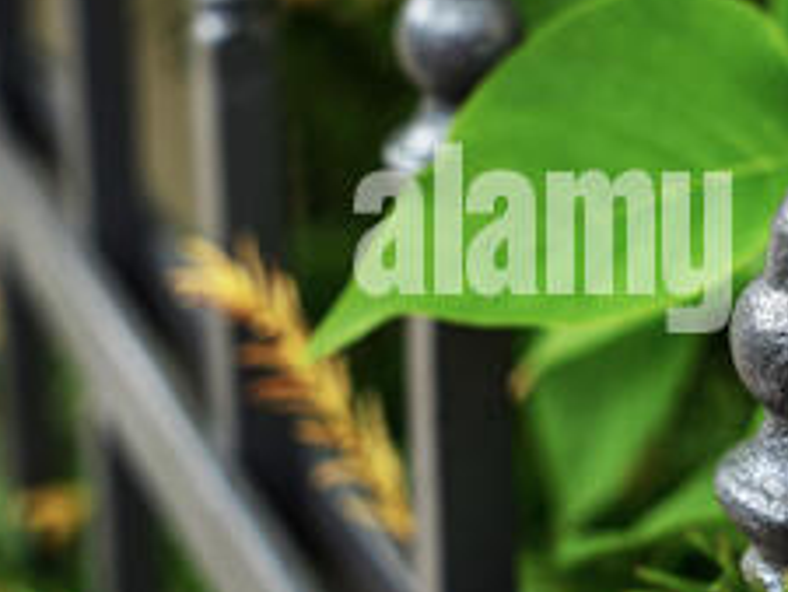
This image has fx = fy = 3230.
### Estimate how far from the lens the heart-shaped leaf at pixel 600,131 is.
49.5 centimetres

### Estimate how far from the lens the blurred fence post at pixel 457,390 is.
59.9 centimetres

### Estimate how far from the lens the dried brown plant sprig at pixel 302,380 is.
64.9 centimetres

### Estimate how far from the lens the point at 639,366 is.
63.3 centimetres

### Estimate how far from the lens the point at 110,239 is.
84.0 centimetres

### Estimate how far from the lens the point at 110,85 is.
83.7 centimetres

